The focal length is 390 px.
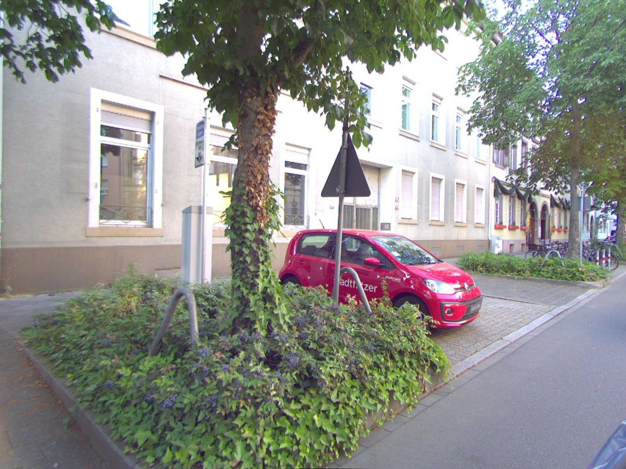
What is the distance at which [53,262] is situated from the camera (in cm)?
726

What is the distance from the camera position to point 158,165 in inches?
340

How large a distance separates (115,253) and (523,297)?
8825 millimetres

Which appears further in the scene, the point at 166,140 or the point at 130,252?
the point at 166,140

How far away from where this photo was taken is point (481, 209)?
21.5 metres

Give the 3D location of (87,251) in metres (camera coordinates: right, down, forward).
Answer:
(-4.37, 0.31, 7.65)

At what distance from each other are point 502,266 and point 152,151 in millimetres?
11109

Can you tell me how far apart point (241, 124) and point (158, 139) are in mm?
6138

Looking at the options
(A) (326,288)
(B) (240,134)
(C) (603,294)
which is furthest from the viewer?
(C) (603,294)

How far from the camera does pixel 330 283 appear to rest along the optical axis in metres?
6.48

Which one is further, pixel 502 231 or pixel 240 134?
pixel 502 231

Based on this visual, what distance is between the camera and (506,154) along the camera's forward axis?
2370cm

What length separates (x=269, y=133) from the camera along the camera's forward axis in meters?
3.33

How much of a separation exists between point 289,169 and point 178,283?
6.35 meters

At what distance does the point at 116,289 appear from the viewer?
517 centimetres

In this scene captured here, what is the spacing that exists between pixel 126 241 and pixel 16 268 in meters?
1.89

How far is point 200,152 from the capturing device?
1385 centimetres

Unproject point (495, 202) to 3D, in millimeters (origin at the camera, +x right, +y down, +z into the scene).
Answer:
(10781, -1816, 22619)

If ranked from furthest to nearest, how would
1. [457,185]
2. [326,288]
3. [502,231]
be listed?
1. [502,231]
2. [457,185]
3. [326,288]

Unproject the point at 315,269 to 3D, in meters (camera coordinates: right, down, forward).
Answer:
(0.05, 0.58, 6.71)

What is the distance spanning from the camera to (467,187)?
780 inches

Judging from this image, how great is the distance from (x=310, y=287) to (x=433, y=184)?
12.6 meters

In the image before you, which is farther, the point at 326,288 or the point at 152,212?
the point at 152,212
